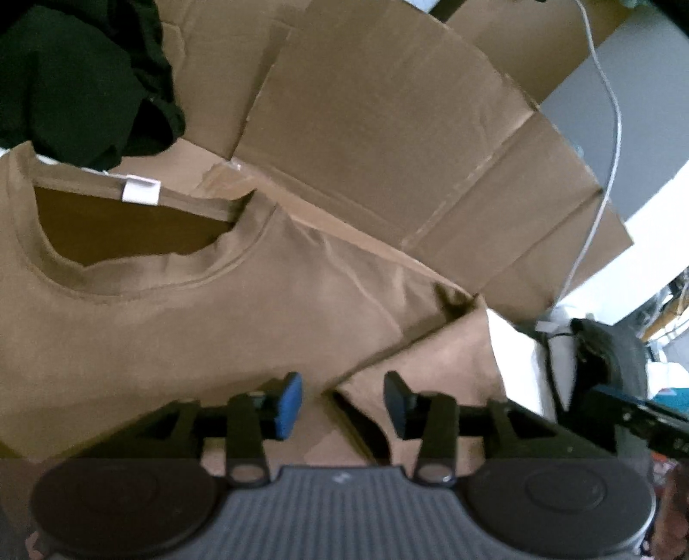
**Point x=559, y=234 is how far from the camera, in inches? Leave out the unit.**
11.8

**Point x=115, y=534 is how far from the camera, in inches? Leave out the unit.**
1.3

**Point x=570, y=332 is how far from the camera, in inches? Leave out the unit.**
14.3

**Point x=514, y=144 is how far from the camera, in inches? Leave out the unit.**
9.4

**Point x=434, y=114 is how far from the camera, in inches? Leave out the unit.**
9.2

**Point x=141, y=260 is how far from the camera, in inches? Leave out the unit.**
5.5

